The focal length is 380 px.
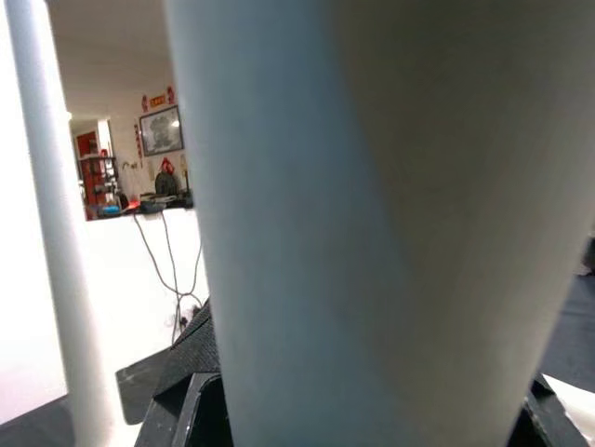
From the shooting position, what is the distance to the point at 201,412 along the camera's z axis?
63mm

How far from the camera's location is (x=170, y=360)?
0.241ft

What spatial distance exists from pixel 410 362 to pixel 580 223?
2.8 centimetres

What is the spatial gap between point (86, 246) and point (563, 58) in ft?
1.58

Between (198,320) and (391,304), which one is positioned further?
(198,320)

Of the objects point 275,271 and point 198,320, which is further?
point 198,320

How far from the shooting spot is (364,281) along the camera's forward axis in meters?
0.05

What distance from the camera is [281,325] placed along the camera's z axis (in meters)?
0.05

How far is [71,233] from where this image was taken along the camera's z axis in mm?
421

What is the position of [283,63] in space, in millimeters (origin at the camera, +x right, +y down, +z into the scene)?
(-2, -17, 40)

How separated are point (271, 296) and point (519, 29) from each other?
42 mm

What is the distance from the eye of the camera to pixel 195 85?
0.05 metres

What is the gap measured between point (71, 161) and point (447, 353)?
1.560 feet

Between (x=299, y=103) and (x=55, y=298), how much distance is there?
1.541 feet

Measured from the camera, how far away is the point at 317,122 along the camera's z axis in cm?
4.1

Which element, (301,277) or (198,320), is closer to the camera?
(301,277)

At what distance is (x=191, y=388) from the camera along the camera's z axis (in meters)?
0.07

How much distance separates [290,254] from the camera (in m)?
0.05

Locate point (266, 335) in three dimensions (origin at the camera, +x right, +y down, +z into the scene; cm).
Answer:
(-0.4, 1.6, 5.2)

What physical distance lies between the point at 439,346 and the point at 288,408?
0.079ft

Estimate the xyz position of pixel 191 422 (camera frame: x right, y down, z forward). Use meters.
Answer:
(-0.017, 0.033, 0.061)
